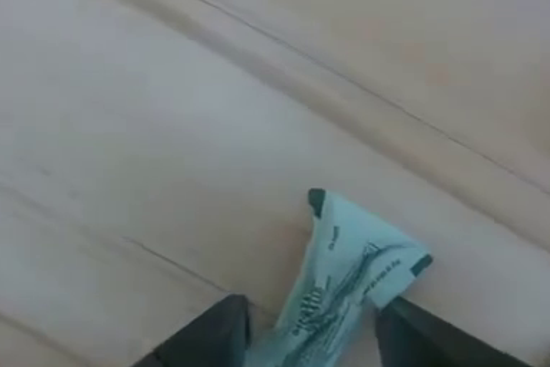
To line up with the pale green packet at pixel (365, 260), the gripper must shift right.
